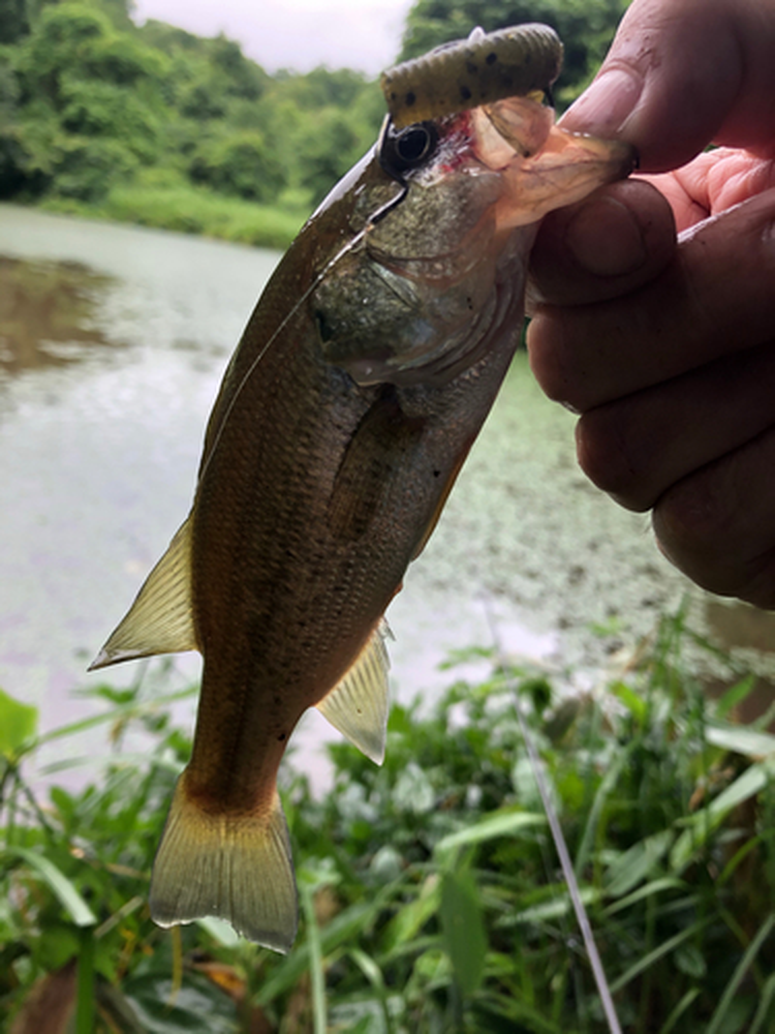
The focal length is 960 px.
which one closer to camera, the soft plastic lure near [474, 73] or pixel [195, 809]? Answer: The soft plastic lure near [474, 73]
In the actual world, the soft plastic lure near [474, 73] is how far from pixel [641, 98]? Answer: 7.0 cm
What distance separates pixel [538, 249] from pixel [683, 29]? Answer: 8.5 cm
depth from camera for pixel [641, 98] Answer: 29.2 cm
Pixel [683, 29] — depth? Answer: 30.1 cm
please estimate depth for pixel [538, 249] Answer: 29.5 cm
